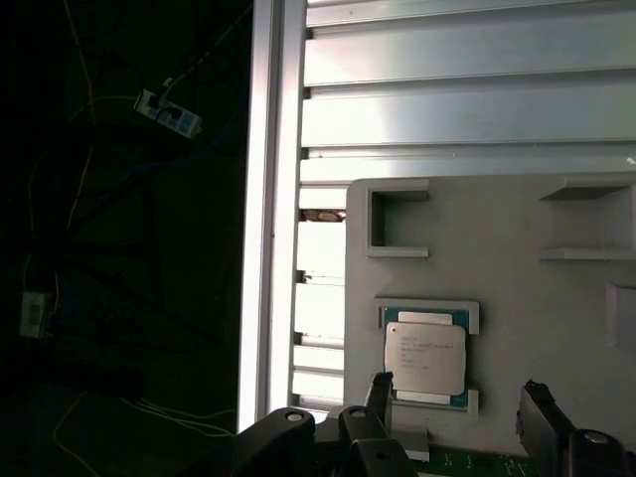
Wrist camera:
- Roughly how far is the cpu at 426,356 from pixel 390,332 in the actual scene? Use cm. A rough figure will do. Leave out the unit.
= 2
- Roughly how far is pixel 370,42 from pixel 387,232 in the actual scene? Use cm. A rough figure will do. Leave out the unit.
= 12
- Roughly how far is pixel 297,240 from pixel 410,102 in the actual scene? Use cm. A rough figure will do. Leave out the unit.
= 11
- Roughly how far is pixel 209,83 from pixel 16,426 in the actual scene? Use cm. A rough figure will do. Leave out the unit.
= 127
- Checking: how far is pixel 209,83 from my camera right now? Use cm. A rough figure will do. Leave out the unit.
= 113
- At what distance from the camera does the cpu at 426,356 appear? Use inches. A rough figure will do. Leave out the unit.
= 8
